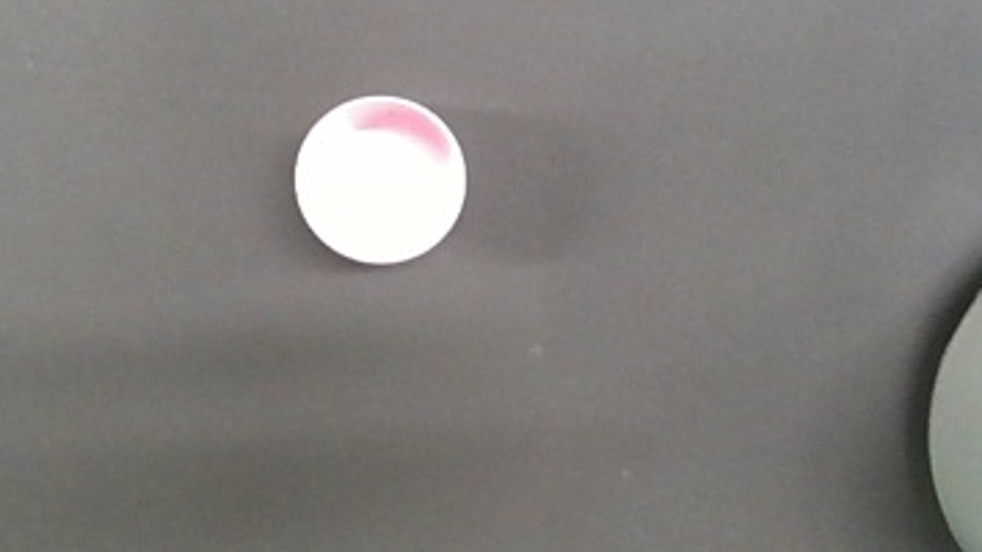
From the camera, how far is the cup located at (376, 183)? 55.6 centimetres
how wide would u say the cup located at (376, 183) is 8.9 centimetres
